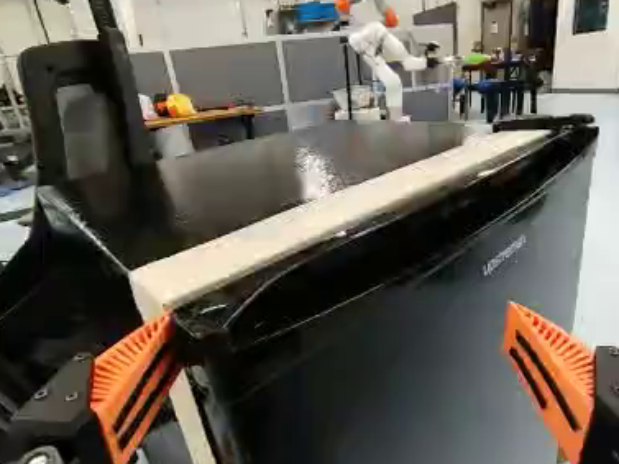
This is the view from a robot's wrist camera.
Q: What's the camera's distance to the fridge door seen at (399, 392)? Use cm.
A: 22.9 cm.
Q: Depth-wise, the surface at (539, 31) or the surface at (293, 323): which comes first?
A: The surface at (293, 323) is closest.
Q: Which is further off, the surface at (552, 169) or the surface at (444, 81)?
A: the surface at (444, 81)
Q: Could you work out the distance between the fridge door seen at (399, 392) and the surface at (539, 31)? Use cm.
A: About 817.6 cm.
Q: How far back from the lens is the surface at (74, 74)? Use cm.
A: 62.1 cm.
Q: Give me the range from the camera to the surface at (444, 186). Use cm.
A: The camera is 27.0 cm from the surface at (444, 186).
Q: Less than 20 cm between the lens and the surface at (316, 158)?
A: nope
